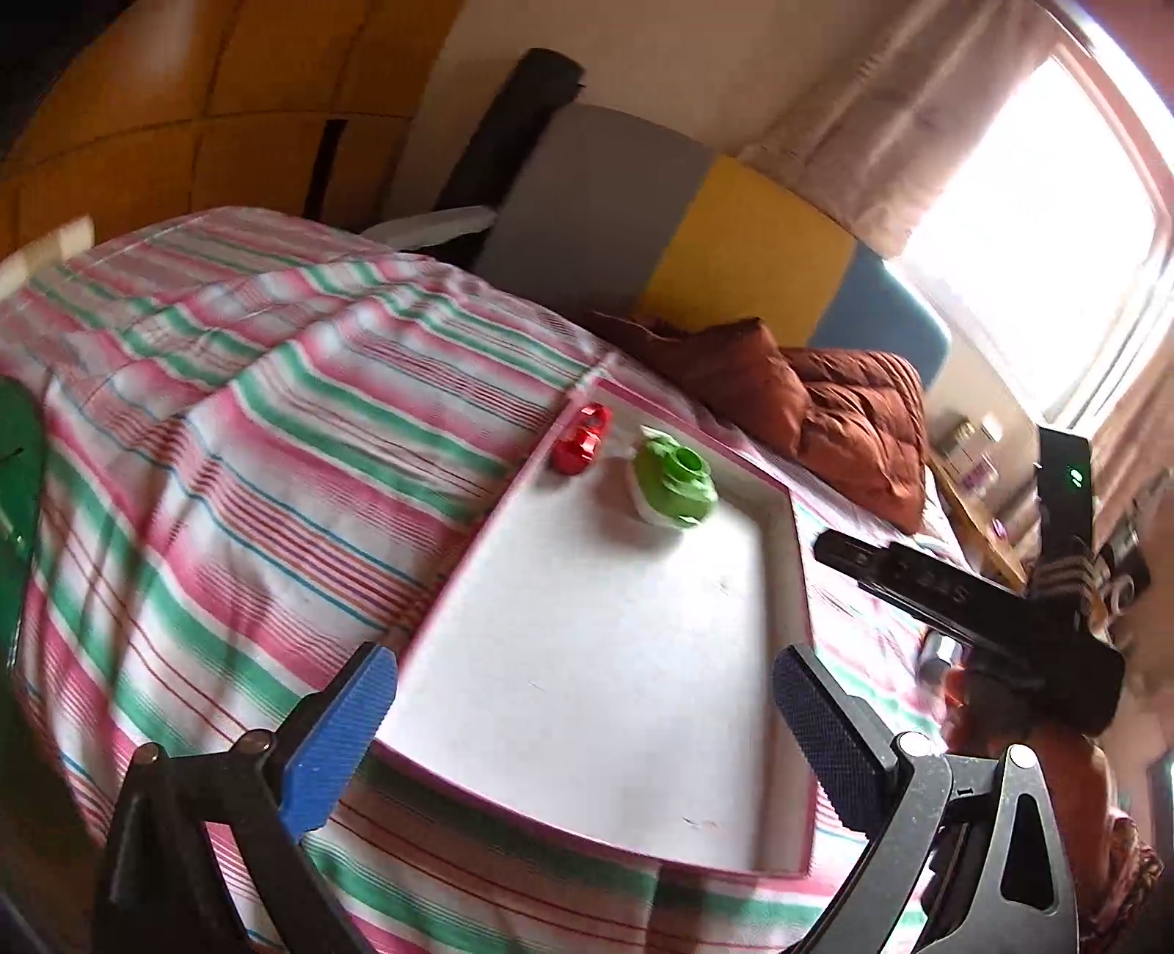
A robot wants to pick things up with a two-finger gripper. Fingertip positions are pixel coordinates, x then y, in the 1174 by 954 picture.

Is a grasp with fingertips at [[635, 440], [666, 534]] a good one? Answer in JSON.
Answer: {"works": true}

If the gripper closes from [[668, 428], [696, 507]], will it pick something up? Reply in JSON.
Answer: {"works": false, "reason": "finger_hits_object"}

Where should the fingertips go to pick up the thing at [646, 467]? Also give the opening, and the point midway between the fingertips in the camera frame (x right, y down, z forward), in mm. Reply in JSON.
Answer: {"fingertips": [[631, 439], [671, 535]], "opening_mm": 90, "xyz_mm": [45, -21, 299]}

